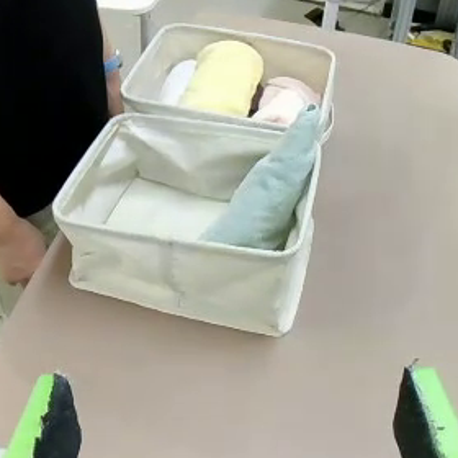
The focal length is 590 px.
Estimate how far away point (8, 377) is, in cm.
62.3
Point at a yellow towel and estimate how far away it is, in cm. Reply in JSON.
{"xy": [229, 67], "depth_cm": 85.7}
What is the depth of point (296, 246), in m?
0.60
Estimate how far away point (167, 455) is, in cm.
57.4
